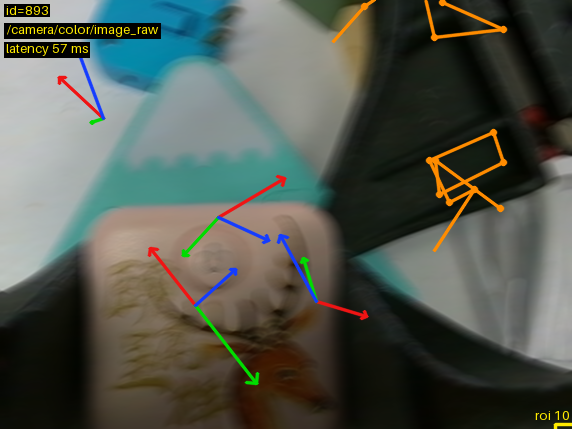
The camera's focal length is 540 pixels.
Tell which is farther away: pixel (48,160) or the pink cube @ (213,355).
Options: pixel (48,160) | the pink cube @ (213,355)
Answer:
pixel (48,160)
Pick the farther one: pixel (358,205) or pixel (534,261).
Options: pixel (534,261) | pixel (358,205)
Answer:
pixel (534,261)
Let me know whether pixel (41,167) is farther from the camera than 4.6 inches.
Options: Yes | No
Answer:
Yes
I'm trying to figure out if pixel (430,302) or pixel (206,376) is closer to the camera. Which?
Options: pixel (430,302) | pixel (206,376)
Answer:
pixel (206,376)
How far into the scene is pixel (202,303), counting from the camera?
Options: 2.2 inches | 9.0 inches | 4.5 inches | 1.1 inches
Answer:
4.5 inches
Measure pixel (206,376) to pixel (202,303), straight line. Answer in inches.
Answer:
0.6 inches
